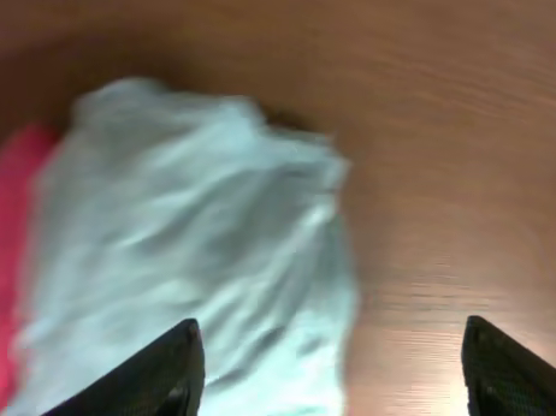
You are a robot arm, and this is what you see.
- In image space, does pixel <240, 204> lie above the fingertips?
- Yes
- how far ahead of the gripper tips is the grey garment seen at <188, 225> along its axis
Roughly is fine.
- 0.10 m
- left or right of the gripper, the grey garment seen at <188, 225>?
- Left
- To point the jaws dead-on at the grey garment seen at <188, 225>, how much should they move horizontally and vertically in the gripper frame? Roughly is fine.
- 0.07 m left, 0.02 m down
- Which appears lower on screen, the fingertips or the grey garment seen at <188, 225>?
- The fingertips
